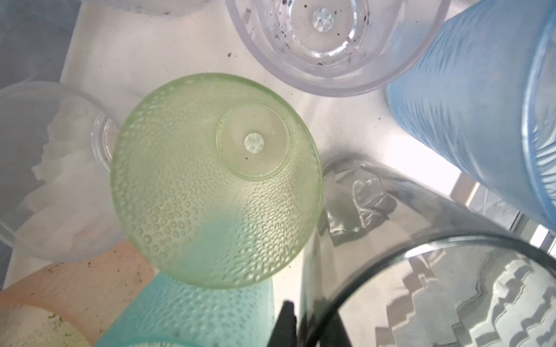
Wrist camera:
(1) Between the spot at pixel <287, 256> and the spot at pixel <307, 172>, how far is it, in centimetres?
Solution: 3.2 cm
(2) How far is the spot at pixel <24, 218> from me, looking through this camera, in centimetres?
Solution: 14.5 cm
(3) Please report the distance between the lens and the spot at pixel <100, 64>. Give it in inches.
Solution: 8.0 in
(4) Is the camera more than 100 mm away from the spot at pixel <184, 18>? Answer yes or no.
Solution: yes
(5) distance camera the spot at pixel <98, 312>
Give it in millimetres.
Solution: 165 mm
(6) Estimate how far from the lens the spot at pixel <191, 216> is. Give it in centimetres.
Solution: 11.9 cm
